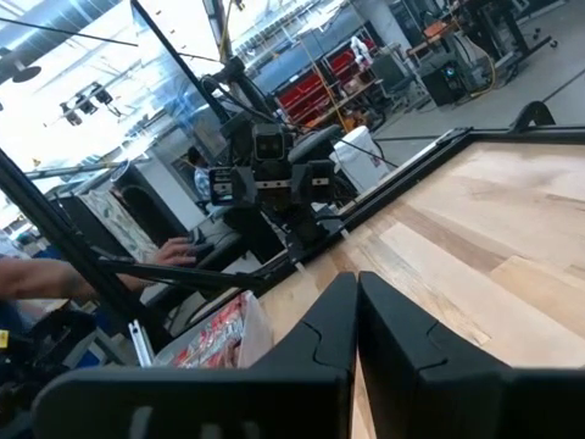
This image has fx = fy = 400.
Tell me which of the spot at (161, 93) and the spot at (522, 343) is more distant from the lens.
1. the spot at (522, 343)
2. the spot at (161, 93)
2
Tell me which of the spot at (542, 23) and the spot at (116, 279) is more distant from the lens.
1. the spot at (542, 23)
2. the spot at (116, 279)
1
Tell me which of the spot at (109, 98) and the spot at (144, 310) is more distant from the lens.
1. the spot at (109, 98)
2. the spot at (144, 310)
1
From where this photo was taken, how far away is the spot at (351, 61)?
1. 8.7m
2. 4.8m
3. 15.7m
2
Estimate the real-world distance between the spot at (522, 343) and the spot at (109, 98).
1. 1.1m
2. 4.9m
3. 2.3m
2
